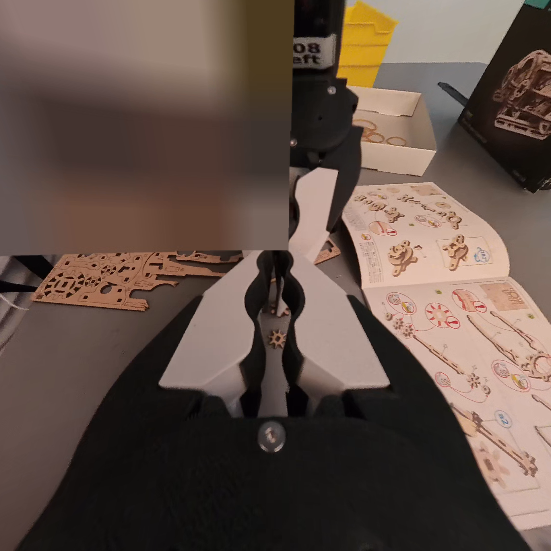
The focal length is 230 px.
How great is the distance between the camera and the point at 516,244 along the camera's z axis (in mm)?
239

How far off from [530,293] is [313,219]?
21.7 centimetres

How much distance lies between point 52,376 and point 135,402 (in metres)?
0.164

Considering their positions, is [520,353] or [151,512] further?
[520,353]

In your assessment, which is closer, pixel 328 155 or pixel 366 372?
pixel 366 372

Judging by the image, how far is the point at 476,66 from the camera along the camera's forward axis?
1.826ft

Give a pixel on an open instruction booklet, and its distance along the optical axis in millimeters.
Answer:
(447, 328), 187 millimeters

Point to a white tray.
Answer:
(417,149)

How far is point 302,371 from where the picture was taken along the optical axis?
2.73 inches

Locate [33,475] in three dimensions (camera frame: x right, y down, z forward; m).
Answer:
(-0.141, 0.116, 0.134)

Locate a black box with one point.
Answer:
(512, 89)

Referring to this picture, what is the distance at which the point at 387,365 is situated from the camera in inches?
2.73

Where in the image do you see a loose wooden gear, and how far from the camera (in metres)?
(277,338), 0.182 metres

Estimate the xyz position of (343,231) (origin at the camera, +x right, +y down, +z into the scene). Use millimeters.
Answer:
(74, -48, 249)

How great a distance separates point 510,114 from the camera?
0.303 metres

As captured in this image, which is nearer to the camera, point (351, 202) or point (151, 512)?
point (151, 512)

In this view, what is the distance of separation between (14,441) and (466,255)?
36.7cm

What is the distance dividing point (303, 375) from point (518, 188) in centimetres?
39.8

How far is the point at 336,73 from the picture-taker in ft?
0.504

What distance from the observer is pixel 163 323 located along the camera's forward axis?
0.188 meters

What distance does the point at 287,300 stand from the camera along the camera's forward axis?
0.352 feet

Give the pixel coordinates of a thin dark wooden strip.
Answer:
(277, 286)
